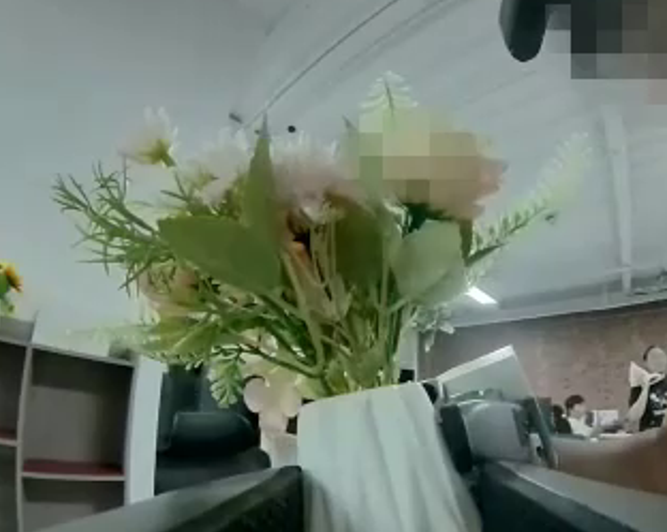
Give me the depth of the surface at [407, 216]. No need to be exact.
Around 10 centimeters.
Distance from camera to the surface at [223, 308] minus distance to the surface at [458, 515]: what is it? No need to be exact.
Depth difference is 4 centimeters.
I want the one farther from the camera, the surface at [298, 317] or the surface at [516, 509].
The surface at [298, 317] is the more distant one.
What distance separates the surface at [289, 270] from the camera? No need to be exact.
About 10 centimeters.
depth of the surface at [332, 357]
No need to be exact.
Estimated at 10 centimeters.
